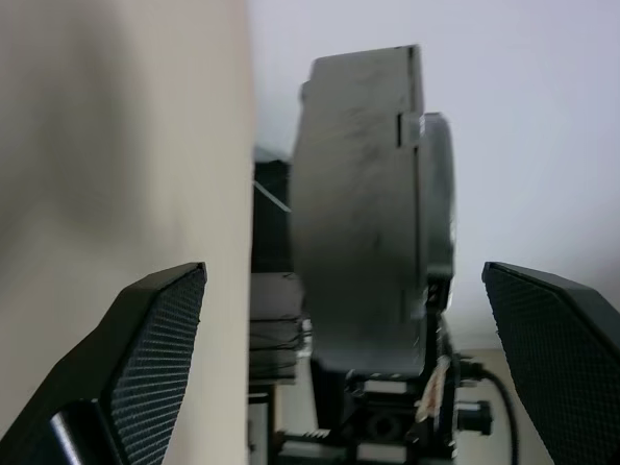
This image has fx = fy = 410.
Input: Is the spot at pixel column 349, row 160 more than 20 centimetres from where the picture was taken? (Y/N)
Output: N
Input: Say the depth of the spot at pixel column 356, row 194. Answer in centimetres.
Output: 9.1 centimetres
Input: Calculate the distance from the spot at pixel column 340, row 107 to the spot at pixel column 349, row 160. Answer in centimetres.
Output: 1.6 centimetres
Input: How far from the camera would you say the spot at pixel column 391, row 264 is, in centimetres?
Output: 9.1 centimetres
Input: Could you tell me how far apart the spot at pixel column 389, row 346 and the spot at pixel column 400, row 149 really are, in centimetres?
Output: 4.8 centimetres
